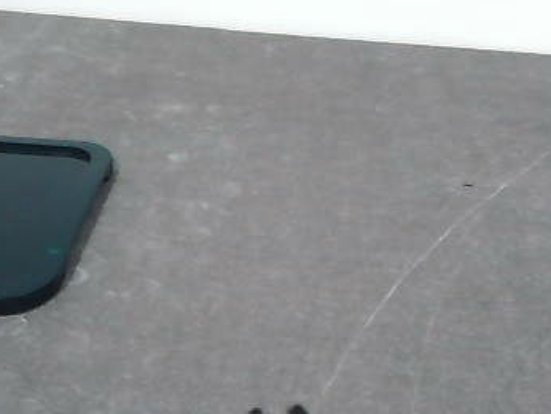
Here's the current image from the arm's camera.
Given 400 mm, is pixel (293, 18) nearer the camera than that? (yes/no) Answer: no
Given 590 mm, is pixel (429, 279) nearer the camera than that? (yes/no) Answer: yes
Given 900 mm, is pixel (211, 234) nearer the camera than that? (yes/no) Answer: yes
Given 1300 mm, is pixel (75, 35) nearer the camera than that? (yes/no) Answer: yes
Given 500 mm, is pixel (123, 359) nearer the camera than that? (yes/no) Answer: yes
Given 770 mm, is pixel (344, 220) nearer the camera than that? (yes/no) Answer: yes
